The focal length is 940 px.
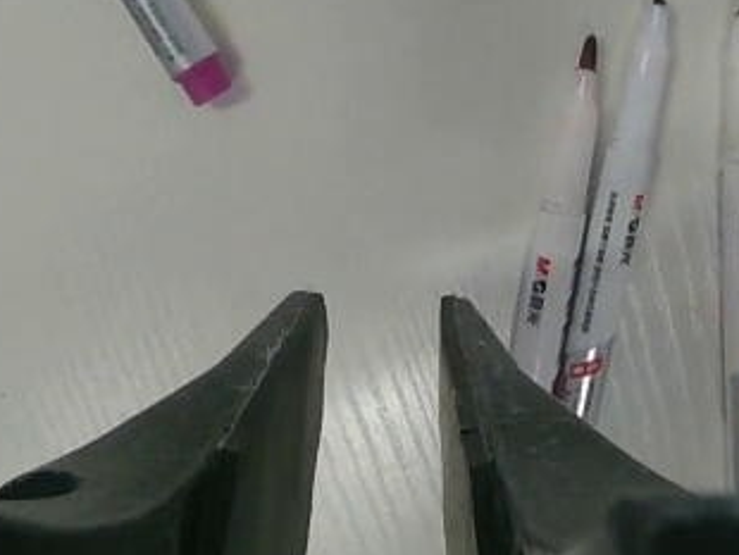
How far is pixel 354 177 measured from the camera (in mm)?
194

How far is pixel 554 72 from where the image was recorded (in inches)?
7.29

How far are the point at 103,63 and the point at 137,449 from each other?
0.12 m

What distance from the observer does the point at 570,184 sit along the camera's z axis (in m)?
0.19

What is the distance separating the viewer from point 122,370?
21.0 cm

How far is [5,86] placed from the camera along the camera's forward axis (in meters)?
0.19

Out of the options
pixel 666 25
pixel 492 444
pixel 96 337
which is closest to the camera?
pixel 492 444

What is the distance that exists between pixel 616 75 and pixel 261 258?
83 millimetres

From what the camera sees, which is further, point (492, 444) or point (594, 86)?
point (594, 86)

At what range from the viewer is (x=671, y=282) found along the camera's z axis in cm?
19.9

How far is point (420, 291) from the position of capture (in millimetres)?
201

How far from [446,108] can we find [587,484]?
0.395ft

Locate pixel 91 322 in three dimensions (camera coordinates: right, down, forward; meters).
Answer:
(-0.060, 0.009, 0.206)

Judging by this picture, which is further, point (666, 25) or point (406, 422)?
point (406, 422)

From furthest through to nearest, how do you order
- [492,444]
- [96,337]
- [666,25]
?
[96,337], [666,25], [492,444]

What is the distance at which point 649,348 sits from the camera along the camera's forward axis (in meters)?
0.20

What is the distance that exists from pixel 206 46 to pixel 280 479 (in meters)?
0.10

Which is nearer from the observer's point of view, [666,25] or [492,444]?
[492,444]

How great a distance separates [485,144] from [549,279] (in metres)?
0.03

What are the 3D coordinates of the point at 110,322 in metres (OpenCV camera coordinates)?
(-0.056, 0.009, 0.206)

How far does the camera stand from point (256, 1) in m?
0.18

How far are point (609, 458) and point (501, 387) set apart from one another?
2.1 centimetres

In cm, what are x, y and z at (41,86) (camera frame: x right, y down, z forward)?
(-6.6, -3.9, 19.0)
